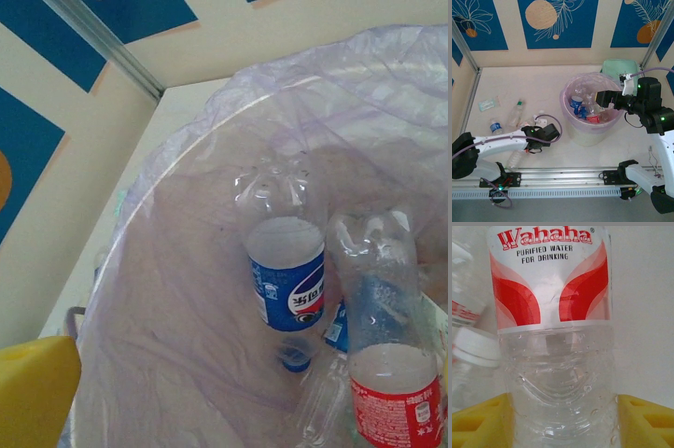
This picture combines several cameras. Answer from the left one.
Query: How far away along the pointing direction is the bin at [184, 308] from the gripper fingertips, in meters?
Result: 0.151m
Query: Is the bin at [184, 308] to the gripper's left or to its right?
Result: Left
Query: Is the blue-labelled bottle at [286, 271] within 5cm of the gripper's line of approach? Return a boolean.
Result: False
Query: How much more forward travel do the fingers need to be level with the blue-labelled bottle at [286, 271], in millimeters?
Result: 147mm
